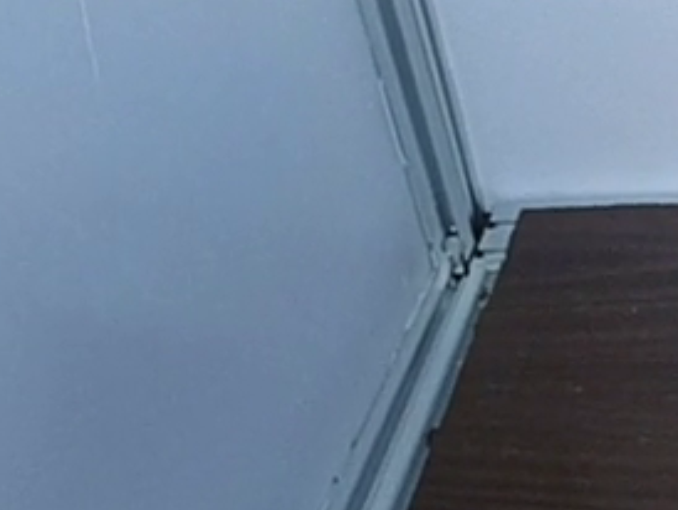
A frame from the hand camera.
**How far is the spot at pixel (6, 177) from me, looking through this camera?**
227 mm

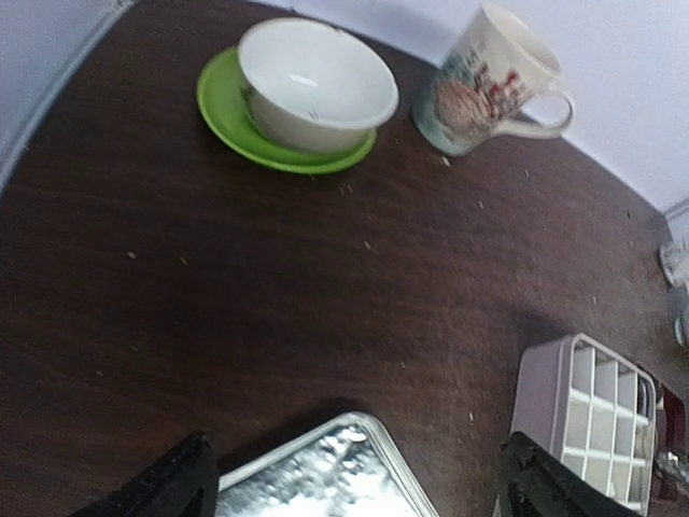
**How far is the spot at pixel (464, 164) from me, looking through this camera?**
356 mm

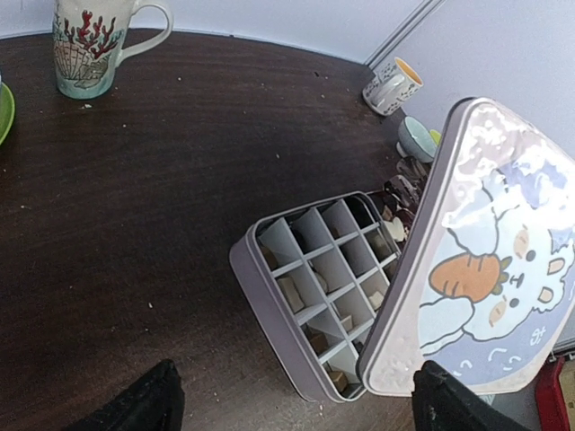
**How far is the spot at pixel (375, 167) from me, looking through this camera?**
524 mm

